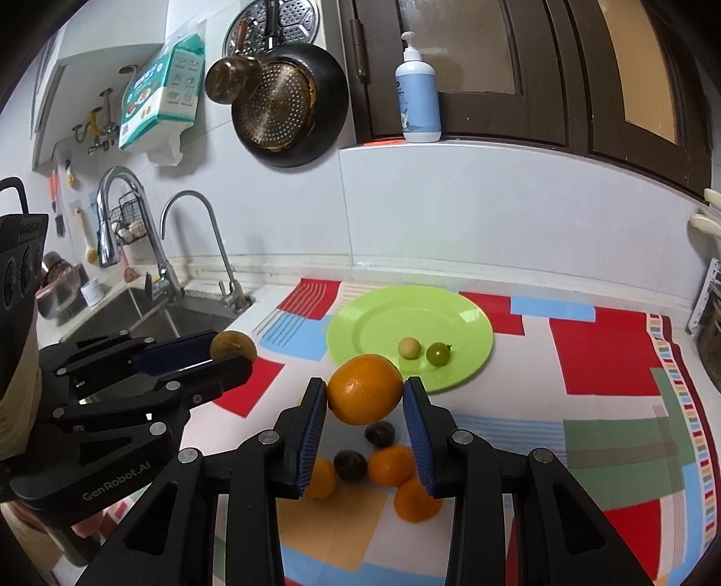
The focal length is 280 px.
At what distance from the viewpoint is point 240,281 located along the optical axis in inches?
23.29

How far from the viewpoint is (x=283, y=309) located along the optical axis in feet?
1.47

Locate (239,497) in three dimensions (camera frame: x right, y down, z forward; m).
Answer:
(-0.029, 0.044, 0.049)

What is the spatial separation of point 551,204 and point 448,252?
18.3 cm

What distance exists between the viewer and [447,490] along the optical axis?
62 millimetres

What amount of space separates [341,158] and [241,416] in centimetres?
38.7

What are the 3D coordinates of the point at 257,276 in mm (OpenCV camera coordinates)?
(-233, -74, 569)

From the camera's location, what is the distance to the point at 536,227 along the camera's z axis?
0.34 metres

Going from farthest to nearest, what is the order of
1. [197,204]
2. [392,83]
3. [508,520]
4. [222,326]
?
1. [197,204]
2. [222,326]
3. [392,83]
4. [508,520]

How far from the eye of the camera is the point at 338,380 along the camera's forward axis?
0.376ft

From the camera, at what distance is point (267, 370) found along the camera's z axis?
0.34 metres

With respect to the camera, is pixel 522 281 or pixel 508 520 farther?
pixel 522 281

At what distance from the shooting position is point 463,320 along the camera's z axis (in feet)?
1.21

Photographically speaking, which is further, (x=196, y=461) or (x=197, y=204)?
(x=197, y=204)

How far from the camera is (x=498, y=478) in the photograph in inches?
2.16

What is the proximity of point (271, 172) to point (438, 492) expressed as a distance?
1.685 ft

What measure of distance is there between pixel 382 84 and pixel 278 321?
43.0 cm

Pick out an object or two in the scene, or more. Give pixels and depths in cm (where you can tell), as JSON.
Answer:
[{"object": "patterned mat", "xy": [603, 361]}, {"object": "dark pan", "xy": [288, 103], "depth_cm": 31.3}, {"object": "pump bottle", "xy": [419, 99], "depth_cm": 30.1}, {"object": "steel sink", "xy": [149, 316], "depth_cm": 55.9}, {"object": "green plate", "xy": [374, 325], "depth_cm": 39.2}]
